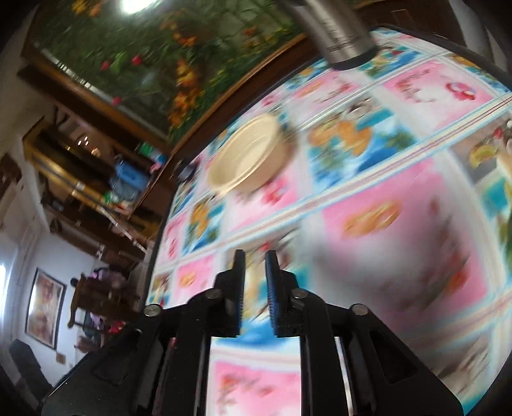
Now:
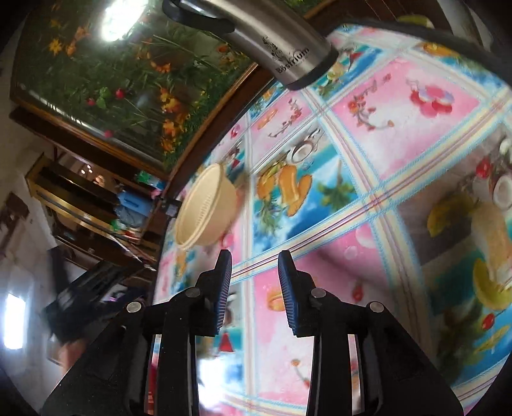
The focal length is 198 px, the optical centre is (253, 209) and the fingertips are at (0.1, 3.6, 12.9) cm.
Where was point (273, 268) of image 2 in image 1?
[347, 198]
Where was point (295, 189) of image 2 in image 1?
[357, 137]
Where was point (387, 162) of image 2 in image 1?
[435, 121]
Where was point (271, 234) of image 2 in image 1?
[336, 171]
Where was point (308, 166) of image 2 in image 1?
[366, 121]
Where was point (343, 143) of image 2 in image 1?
[396, 108]
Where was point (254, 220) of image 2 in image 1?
[312, 163]
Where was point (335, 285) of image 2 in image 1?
[411, 204]
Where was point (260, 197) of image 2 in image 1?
[316, 145]
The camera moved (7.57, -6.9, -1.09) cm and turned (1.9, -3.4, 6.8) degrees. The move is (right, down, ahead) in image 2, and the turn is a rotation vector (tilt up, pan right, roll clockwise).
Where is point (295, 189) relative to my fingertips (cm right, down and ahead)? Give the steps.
Same point in image 1: (357, 137)
Lens distortion: too large to triangulate
Depth ≈ 19.7 cm
Right of the camera = (x − centre x) × depth / focal length = (295 − 253) × 19.7 / 198 = 4.2 cm
Down from the camera = (y − centre y) × depth / focal length = (189 − 209) × 19.7 / 198 = -2.0 cm
From the fingertips = (right, down, depth) − fingertips = (4.2, -2.0, 19.7) − (0.1, 3.6, 12.9) = (4.1, -5.6, 6.8) cm
Between the fingers? no
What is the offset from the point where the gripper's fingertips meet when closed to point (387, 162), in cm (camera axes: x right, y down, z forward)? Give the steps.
Same point in image 1: (435, 121)
Lens distortion: too large to triangulate
Depth ≈ 12.1 cm
Right of the camera ≈ 10.1 cm
Down from the camera ≈ -3.6 cm
From the fingertips = (right, down, depth) − fingertips = (10.1, -3.6, 12.1) − (0.1, 3.6, 12.9) = (10.0, -7.2, -0.8) cm
Between the fingers? no
